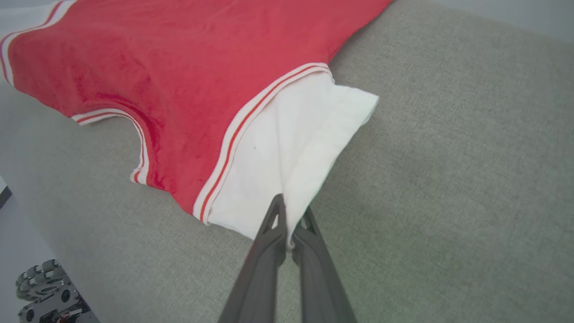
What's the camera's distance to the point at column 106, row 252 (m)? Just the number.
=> 0.211
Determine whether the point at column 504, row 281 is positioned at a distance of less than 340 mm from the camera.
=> Yes.
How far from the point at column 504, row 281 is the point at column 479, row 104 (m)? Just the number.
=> 0.136
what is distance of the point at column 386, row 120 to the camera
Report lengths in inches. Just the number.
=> 7.4
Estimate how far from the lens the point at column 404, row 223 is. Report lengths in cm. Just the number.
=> 16.0
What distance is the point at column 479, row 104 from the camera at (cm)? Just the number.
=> 18.3
